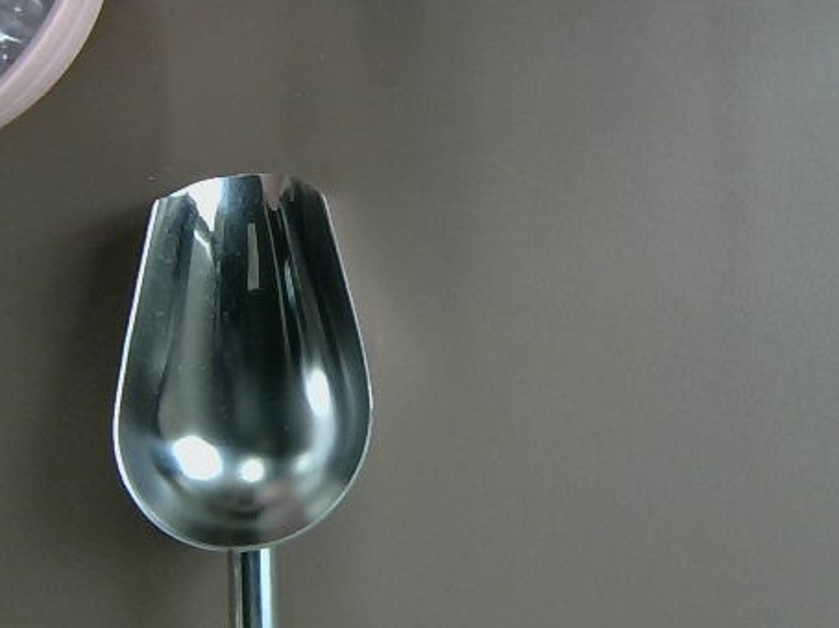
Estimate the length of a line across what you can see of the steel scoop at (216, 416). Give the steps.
Physical size ≈ 9.6 cm
Endpoints: (117, 401), (365, 440)
Size in the image = √((365 - 117)² + (440 - 401)²) = 251 px
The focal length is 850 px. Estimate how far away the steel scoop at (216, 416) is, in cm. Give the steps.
Distance = focal length × physical size / size in the image = 850 × 9.6 / 251 = 32.5 cm
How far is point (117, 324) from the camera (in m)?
0.36
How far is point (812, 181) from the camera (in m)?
0.37
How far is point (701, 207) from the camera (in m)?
0.37
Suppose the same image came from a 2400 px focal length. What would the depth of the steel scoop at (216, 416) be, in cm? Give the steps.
Distance = focal length × physical size / size in the image = 2400 × 9.6 / 251 = 91.8 cm
